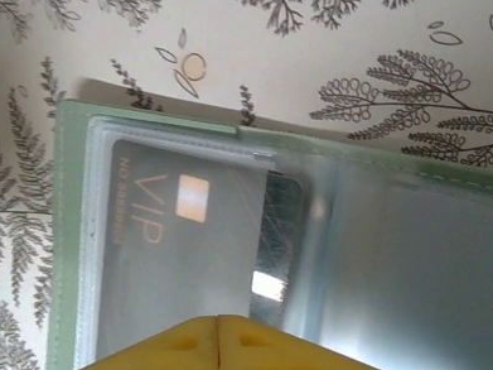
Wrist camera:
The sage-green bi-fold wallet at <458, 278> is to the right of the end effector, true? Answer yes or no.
Yes
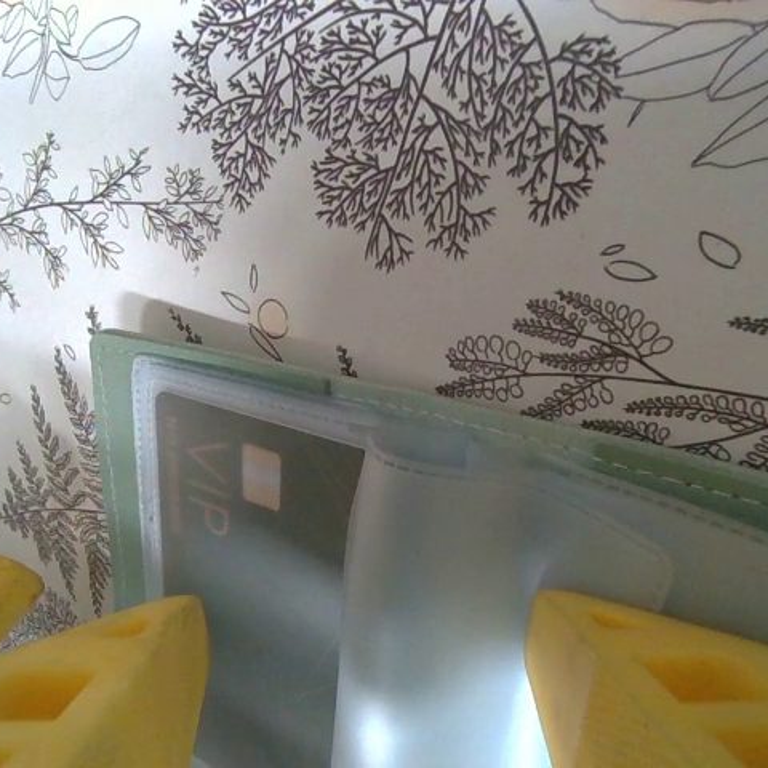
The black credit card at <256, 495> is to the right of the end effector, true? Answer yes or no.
No
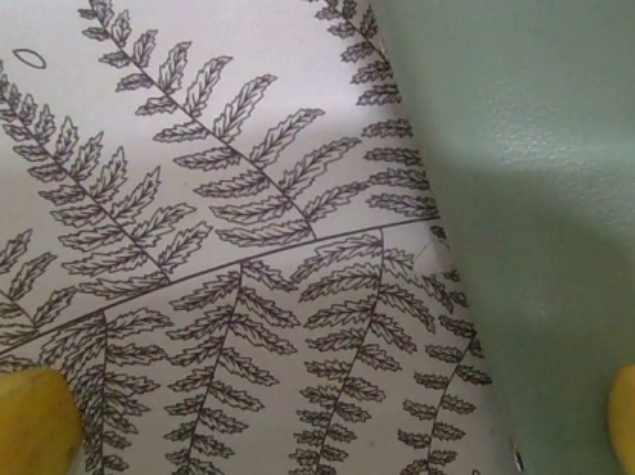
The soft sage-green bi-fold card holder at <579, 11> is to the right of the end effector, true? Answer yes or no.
Yes
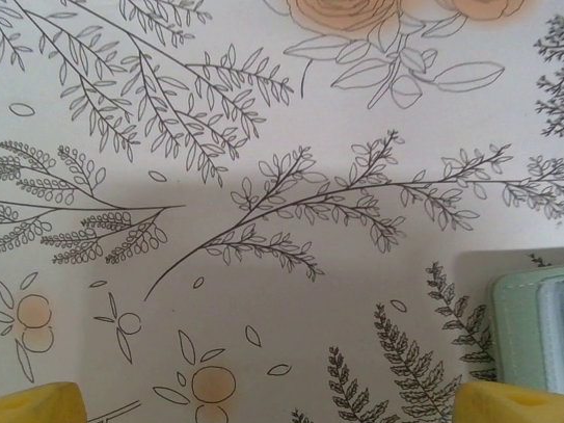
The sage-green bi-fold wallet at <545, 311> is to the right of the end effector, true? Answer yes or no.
Yes
